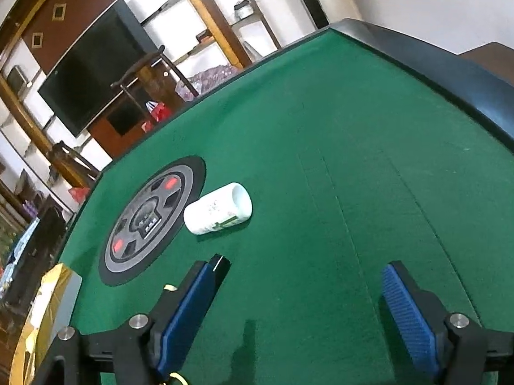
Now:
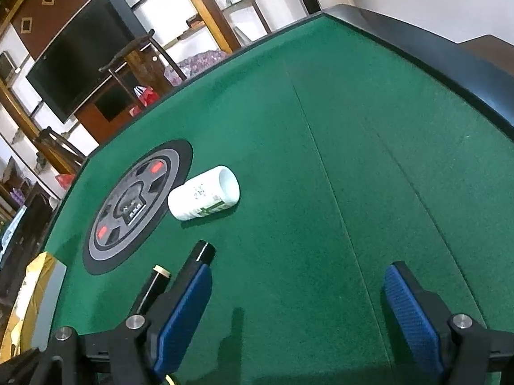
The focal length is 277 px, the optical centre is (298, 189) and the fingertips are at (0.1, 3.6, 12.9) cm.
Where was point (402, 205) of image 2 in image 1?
[403, 213]
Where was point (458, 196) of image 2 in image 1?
[456, 204]
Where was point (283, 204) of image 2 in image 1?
[292, 217]
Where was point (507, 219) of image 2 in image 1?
[504, 224]
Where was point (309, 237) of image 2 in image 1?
[316, 248]
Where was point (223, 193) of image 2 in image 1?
[237, 208]
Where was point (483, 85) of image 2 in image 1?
[482, 95]
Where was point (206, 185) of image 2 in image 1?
[220, 201]
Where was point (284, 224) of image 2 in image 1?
[293, 237]
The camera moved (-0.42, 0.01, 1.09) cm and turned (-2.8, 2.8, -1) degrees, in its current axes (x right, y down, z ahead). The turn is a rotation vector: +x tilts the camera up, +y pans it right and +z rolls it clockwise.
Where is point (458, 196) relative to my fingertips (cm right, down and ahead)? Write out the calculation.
Match in image 1: (456, 204)
Lens distortion: significant, but it mostly cancels in the depth
Without the rotation = (456, 204) rotated by (2.8, -2.8, 1) degrees = (438, 193)
Shift in x = 438 − 458 = -20 px
Pixels from centre = 438 − 298 = 140 px
Depth = (focal length × move right − pixels from centre × move ahead) ÷ shift = (277 × (-0.42) − 140 × 1.09) ÷ (-20) = (-116.34 − 152.6) ÷ (-20) = -268.94 ÷ (-20) = 13.4 cm
Right of the camera ≈ 8.7 cm
Down from the camera ≈ 0.4 cm
Offset = (right, down, depth) − fingertips = (8.7, 0.4, 13.4) − (0.1, 3.6, 12.9) = (8.6, -3.2, 0.5) cm
Is that point where the fingertips would close? no
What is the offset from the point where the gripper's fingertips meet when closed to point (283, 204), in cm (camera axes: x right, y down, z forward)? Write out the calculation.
Match in image 1: (292, 217)
Lens distortion: small
Without the rotation = (292, 217) rotated by (2.8, -2.8, 1) degrees = (278, 203)
Shift in x = 278 − 283 = -5 px, too small to triangulate
Depth ≈ 20.0 cm
Right of the camera = (x − centre x) × depth ÷ focal length = (283 − 298) × 20.0 ÷ 277 = -1.1 cm
Down from the camera = (y − centre y) × depth ÷ focal length = (204 − 189) × 20.0 ÷ 277 = 1.1 cm
Offset = (right, down, depth) − fingertips = (-1.1, 1.1, 20.0) − (0.1, 3.6, 12.9) = (-1.2, -2.5, 7.1) cm
Is that point where the fingertips would close? no
